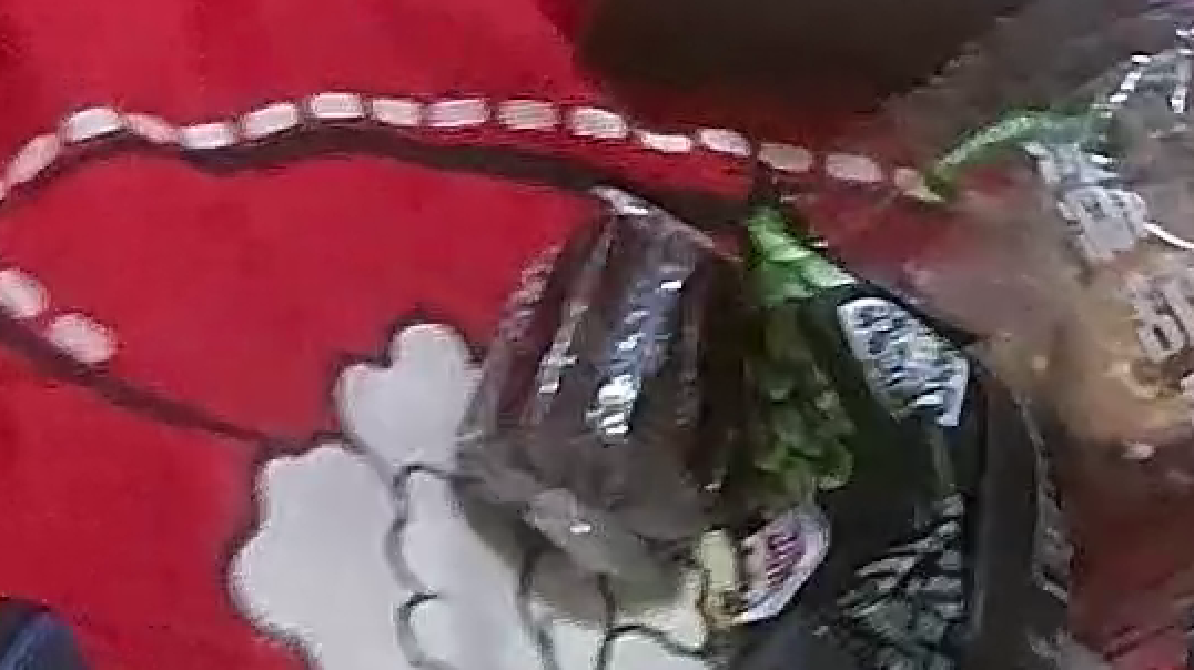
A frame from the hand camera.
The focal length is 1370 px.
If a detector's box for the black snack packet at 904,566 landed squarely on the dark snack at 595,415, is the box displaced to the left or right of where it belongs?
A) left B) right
A)
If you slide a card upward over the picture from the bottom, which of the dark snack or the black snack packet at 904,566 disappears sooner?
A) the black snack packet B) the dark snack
A)
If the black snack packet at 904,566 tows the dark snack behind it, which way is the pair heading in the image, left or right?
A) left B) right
B)
